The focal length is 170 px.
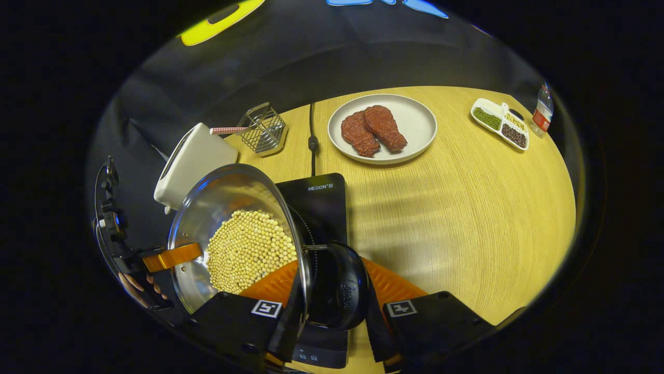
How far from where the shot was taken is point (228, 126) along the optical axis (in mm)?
499

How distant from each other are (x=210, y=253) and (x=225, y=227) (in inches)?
2.53

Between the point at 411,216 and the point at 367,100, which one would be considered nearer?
the point at 411,216

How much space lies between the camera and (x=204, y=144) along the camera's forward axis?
27.7 centimetres

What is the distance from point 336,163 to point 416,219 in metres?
0.17

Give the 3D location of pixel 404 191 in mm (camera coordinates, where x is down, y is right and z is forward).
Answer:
(1, 105, 227)

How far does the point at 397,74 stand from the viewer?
0.33m

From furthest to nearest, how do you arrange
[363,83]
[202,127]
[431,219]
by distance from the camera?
[363,83], [202,127], [431,219]

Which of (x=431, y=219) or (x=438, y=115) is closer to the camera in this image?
(x=431, y=219)

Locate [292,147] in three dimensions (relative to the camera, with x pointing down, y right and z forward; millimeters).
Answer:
(-107, -88, 347)

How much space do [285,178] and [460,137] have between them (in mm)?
349

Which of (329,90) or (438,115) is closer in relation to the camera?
(438,115)

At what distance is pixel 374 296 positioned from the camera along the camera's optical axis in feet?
0.25

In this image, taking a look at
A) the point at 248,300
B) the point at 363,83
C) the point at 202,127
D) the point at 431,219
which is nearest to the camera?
the point at 248,300

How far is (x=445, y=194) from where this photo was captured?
0.20 metres

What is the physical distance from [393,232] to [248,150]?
1.363 ft

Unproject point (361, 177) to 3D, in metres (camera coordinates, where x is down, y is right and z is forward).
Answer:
(-0.025, 0.045, 0.262)

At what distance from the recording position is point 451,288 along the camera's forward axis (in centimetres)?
13.7

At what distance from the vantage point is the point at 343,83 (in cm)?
37.5

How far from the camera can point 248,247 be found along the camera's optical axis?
18.6 cm

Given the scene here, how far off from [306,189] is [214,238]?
0.18 meters

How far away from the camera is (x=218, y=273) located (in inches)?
7.07

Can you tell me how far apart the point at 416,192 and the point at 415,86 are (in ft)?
1.27
